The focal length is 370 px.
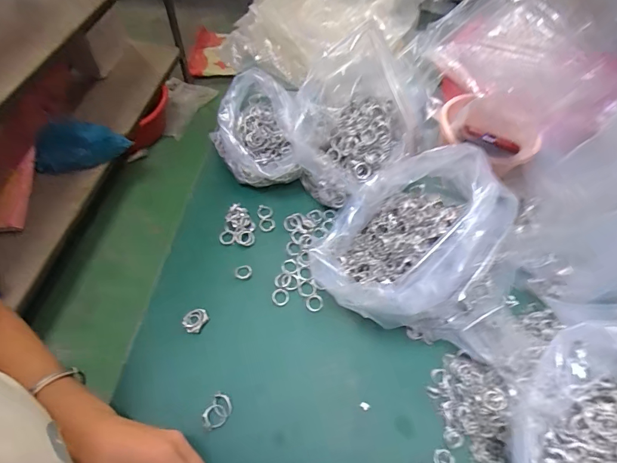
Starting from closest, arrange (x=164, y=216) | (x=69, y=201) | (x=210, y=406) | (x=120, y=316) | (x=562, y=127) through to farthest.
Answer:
(x=210, y=406) < (x=562, y=127) < (x=69, y=201) < (x=120, y=316) < (x=164, y=216)

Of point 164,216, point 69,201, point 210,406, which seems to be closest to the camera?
point 210,406

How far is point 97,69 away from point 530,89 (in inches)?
55.50

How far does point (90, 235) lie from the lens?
121.6cm

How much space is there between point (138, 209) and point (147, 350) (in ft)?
4.30

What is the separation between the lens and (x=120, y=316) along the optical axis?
131.3 cm

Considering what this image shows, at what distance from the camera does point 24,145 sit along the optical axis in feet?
3.56

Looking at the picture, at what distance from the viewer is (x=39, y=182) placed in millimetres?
1160

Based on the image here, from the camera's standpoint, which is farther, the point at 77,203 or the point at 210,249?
the point at 77,203

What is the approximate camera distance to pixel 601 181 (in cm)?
52.7

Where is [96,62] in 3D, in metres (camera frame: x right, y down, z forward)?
(-0.751, -0.599, 1.322)

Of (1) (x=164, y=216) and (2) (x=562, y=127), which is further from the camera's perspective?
(1) (x=164, y=216)

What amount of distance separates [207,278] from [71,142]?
98.7 centimetres

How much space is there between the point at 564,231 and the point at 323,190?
335 millimetres

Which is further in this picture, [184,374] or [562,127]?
[562,127]

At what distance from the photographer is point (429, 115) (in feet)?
2.14

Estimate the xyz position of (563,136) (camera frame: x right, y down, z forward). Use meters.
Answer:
(0.384, -0.143, 0.561)

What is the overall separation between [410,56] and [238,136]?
0.40 meters

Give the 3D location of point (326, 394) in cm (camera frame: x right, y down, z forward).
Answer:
(2.0, 18.1, 41.3)

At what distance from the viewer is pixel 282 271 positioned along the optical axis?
487 mm

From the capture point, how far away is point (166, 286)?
1.489 feet

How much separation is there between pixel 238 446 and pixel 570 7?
0.81m

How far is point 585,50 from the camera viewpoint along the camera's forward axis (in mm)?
636
